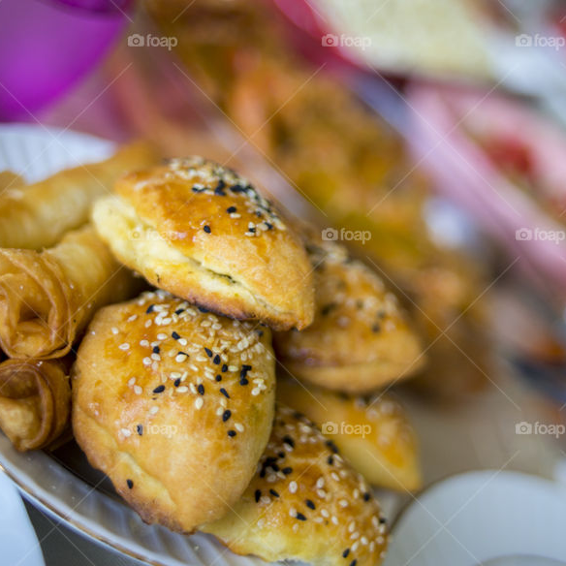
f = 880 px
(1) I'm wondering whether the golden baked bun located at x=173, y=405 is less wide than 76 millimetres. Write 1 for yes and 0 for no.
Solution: 1
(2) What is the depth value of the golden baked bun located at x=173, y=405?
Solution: 257 millimetres.
